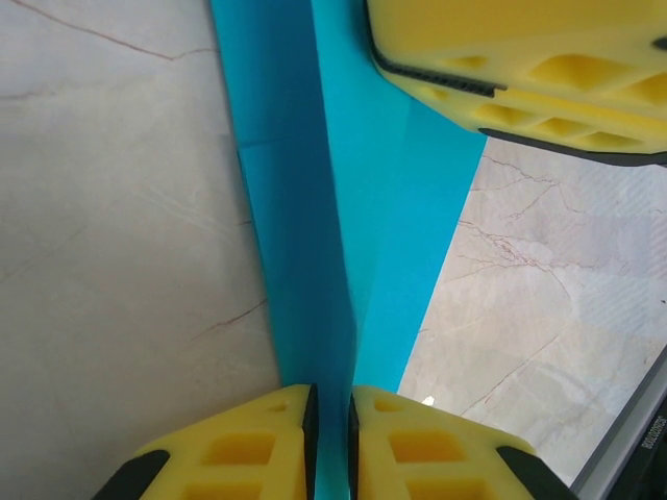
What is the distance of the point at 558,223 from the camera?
0.18m

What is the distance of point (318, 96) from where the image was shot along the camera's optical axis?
0.08 meters

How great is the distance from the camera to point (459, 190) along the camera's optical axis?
122 millimetres

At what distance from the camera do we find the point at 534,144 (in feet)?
0.31

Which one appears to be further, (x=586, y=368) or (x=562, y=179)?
(x=586, y=368)

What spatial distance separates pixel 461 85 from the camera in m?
0.07

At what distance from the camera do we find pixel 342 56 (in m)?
0.07

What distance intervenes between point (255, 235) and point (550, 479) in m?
0.06

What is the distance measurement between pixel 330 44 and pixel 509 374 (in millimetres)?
142

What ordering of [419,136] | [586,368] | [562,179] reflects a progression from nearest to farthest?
[419,136] → [562,179] → [586,368]

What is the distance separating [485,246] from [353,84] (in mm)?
86

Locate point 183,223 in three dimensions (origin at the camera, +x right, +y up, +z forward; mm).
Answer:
(-26, 5, 74)

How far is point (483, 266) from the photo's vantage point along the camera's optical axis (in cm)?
14.1

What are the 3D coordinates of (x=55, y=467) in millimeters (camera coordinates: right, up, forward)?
(-43, -34, 65)

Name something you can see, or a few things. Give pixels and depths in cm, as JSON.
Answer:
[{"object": "paper", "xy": [302, 240], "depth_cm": 8.4}]

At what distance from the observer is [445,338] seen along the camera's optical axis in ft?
0.43

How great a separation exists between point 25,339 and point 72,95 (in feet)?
0.12

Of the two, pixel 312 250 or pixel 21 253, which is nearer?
pixel 21 253
